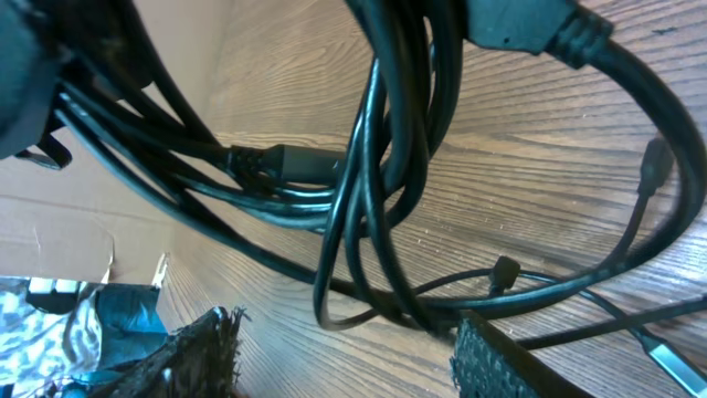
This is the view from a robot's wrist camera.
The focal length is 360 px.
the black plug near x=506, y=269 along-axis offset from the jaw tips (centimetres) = 12.6
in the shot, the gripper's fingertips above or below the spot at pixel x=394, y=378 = above
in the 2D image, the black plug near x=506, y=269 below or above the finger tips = above
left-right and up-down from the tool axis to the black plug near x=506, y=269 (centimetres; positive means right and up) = +10.3, -7.2
